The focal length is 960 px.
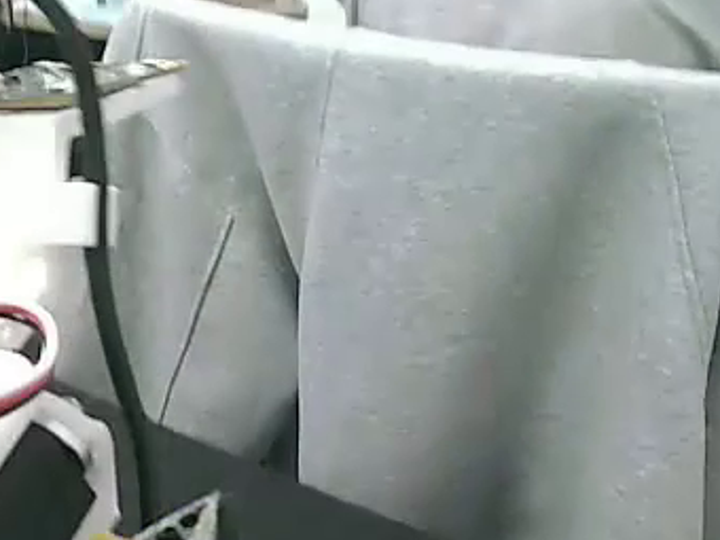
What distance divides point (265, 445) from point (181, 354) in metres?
0.09

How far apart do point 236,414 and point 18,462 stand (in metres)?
0.53

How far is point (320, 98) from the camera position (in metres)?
0.60

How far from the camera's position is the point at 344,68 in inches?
22.99

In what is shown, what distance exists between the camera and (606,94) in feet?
1.69

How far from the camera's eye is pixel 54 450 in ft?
0.50

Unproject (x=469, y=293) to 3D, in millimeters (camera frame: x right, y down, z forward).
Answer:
(65, 14, 576)

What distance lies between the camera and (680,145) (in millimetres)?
511

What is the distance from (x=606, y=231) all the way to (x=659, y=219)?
2.8 centimetres

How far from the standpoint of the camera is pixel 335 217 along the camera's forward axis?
0.60m

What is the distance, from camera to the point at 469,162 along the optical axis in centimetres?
55.7

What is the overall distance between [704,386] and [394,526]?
19.0 cm

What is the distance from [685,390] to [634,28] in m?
0.24

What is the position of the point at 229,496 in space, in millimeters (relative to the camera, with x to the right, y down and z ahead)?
(-71, 124, 515)

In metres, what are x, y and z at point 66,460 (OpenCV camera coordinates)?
(-0.048, 0.031, 0.154)

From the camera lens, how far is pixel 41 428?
14.9cm

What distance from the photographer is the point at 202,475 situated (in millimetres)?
530

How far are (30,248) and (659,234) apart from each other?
42.5 cm
